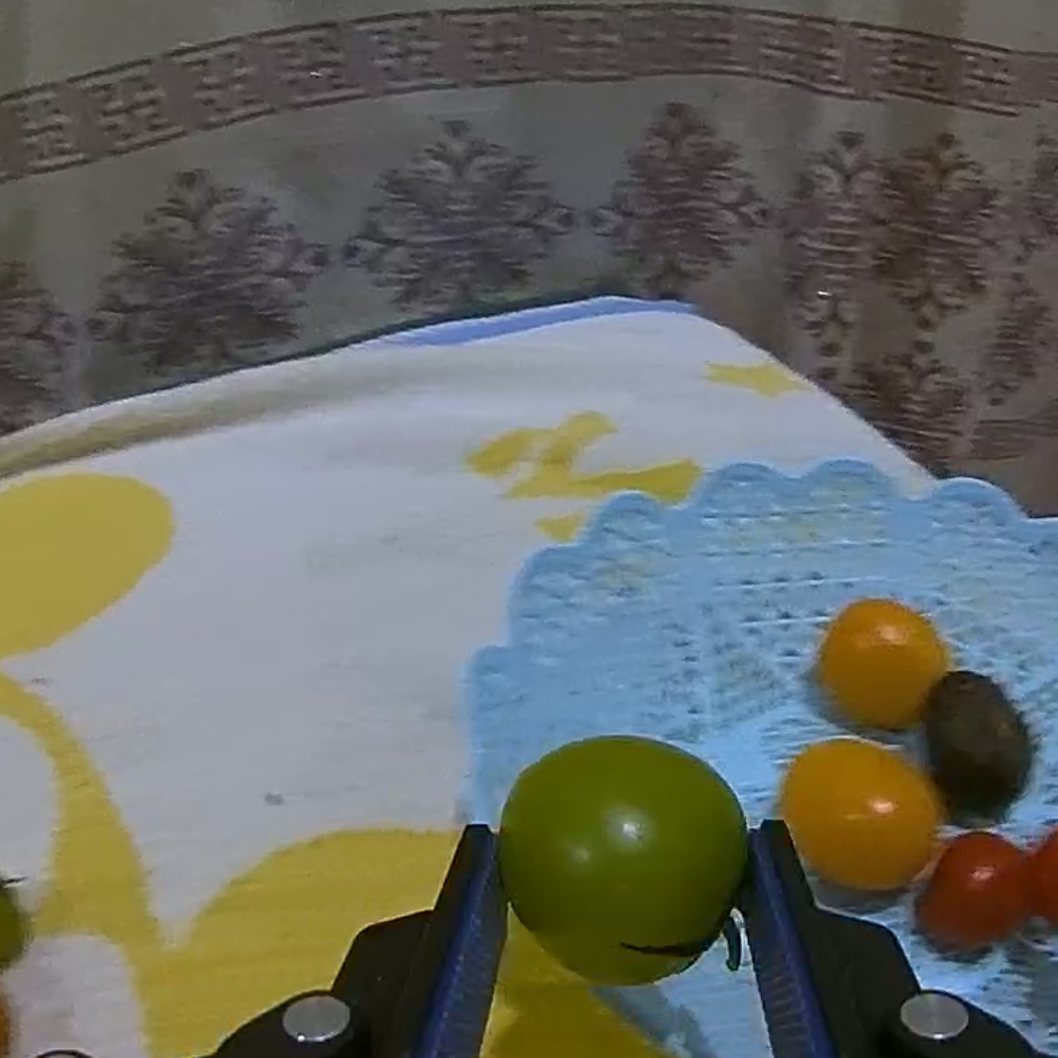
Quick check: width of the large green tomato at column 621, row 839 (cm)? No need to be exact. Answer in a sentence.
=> The width of the large green tomato at column 621, row 839 is 3 cm.
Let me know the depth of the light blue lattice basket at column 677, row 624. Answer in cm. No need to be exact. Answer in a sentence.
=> The depth of the light blue lattice basket at column 677, row 624 is 27 cm.
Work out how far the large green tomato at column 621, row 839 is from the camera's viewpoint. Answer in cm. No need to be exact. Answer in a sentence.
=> The distance between the lens and the large green tomato at column 621, row 839 is 11 cm.
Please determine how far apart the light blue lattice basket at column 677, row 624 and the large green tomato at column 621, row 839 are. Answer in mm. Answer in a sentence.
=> A string stretched from the light blue lattice basket at column 677, row 624 to the large green tomato at column 621, row 839 would measure 165 mm.
